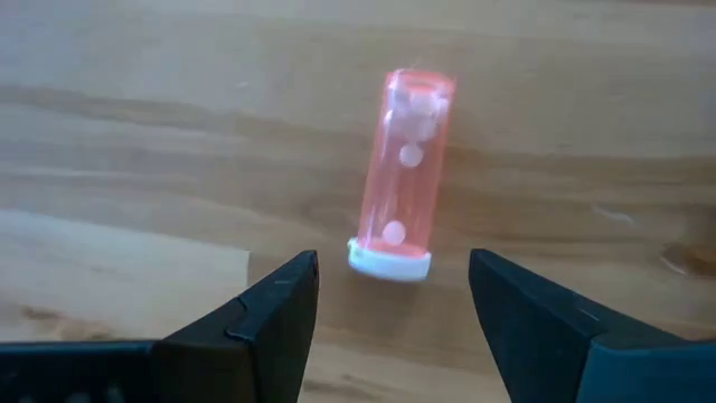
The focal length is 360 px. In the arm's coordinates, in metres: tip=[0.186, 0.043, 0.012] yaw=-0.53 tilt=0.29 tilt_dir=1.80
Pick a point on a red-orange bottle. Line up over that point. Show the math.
Red-orange bottle: at (399, 174)
Spot straight below the gripper: (404, 251)
Offset right in the image ≈ -0.003 m
Offset up in the image ≈ 0.025 m
Image right, in the arm's axes = (cos(yaw), sin(yaw)) = (cos(-0.53), sin(-0.53)) = (0.863, -0.506)
Image up, in the arm's axes = (-sin(yaw), cos(yaw)) = (0.506, 0.863)
Move = offset right * image right + offset up * image up = -0.003 * (0.863, -0.506) + 0.025 * (0.506, 0.863) = (0.010, 0.023) m
Target = tip + move = (0.186, 0.043) + (0.010, 0.023) = (0.196, 0.066) m
Distance to move = sqrt(0.010^2 + 0.023^2) = 0.025 m
Lined up before the move (within 0.02 m)? 0.025 >= 0.02, so no
